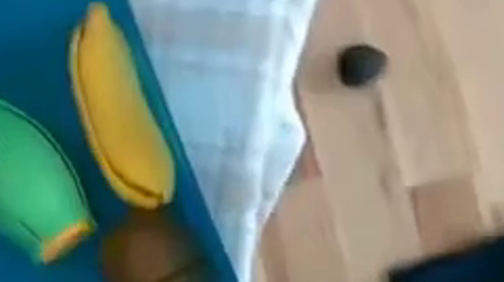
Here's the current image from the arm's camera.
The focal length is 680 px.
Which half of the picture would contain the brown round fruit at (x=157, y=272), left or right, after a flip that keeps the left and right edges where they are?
Left
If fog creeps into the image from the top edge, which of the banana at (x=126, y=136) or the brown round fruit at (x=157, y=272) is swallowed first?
The banana
